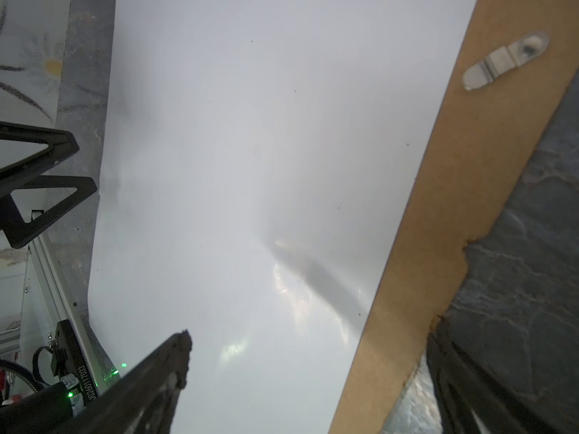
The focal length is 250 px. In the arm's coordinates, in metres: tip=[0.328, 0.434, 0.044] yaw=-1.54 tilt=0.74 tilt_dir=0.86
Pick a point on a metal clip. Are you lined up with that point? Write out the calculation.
Metal clip: pixel (506, 60)
Going straight down, the gripper lands at: (335, 321)
Offset right in the image ≈ 0.064 m
Offset up in the image ≈ 0.096 m
Image right, in the arm's axes = (cos(yaw), sin(yaw)) = (cos(-1.54), sin(-1.54)) = (0.031, -1.000)
Image up, in the arm's axes = (-sin(yaw), cos(yaw)) = (1.000, 0.031)
Move = offset right × image right + offset up × image up = 0.064 × (0.031, -1.000) + 0.096 × (1.000, 0.031) = (0.098, -0.061) m
New position = tip + move = (0.328, 0.434) + (0.098, -0.061) = (0.426, 0.373) m
Length of the move = √(0.098² + (-0.061)²) = 0.115 m
Lined up (within 0.02 m)? 0.115 ≥ 0.02, so no
